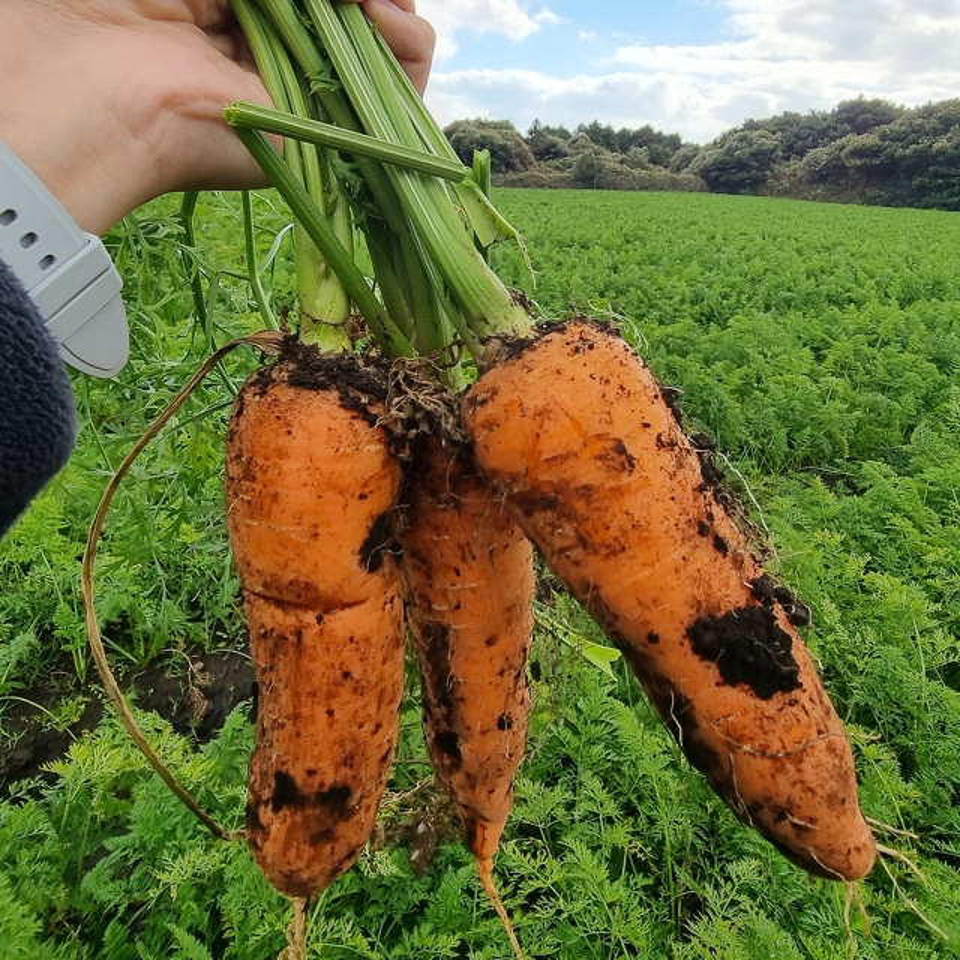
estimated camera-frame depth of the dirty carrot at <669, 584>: 31.4 cm
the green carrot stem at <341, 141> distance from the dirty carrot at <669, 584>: 15.6 cm
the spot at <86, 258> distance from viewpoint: 29.8 cm
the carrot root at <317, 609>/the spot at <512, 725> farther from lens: The spot at <512, 725>
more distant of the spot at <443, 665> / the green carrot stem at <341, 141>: The spot at <443, 665>
